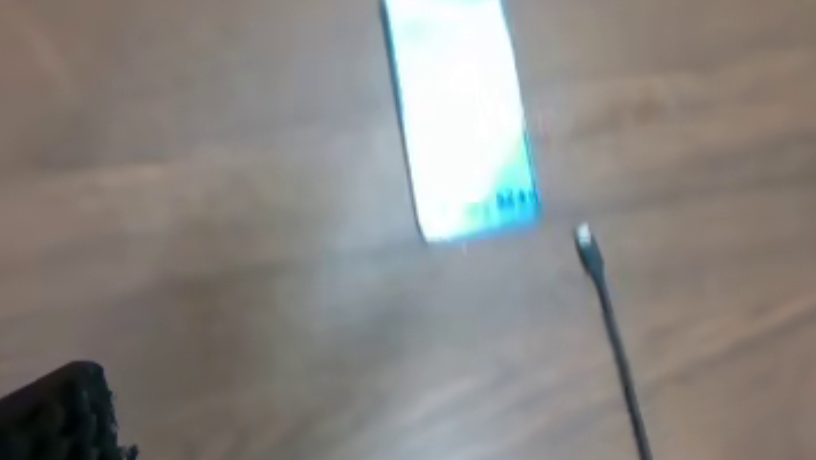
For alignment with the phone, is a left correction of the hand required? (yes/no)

yes

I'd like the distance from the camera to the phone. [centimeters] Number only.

46.2

